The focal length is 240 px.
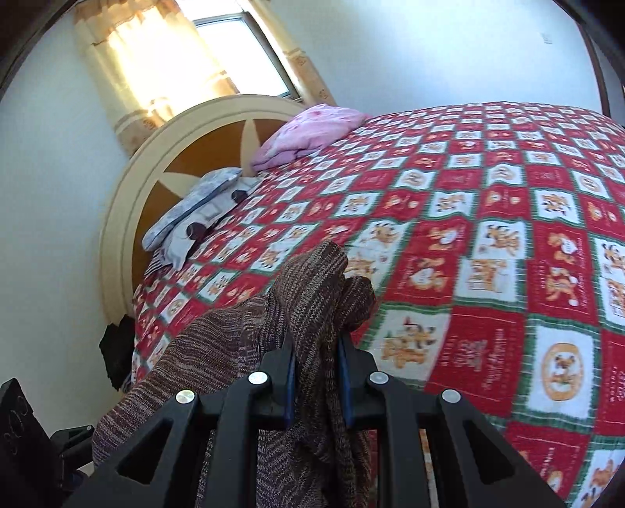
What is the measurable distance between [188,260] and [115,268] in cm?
52.9

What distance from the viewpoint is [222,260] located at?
1.770ft

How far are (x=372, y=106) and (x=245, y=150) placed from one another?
1360 millimetres

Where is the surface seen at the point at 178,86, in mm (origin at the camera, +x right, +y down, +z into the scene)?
(-755, -1011, 877)

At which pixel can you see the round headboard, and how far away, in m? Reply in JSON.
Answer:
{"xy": [129, 195], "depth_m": 0.823}

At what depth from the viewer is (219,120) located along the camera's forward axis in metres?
1.060

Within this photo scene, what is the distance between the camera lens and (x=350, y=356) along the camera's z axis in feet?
0.281

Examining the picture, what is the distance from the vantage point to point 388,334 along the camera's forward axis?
23.2cm

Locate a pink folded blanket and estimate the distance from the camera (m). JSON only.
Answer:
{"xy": [309, 129], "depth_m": 1.033}

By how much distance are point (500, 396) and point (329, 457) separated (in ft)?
0.489

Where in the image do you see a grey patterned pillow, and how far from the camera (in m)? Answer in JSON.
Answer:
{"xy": [195, 203], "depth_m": 0.787}

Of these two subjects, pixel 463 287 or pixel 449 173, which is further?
pixel 449 173

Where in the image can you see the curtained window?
(242, 51)

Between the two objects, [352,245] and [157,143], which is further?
[157,143]

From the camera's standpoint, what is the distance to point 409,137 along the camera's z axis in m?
0.649

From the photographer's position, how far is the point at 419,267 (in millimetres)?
277

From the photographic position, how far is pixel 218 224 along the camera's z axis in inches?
32.52

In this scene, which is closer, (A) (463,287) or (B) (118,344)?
(A) (463,287)

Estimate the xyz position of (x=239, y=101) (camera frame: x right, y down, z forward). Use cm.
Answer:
(-44.3, -98.1, 110.5)

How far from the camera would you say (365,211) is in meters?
0.426

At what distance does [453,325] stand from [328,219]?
1.073 ft
